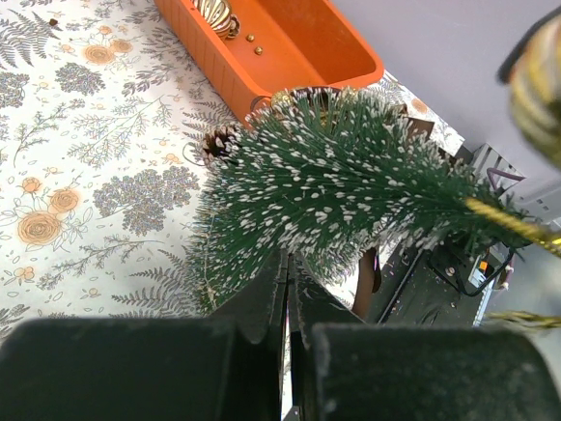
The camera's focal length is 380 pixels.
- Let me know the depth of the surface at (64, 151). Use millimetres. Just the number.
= 465
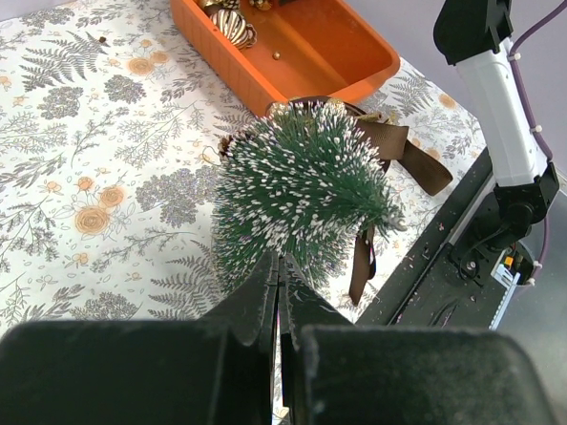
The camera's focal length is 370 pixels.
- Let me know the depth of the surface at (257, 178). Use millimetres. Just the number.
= 159
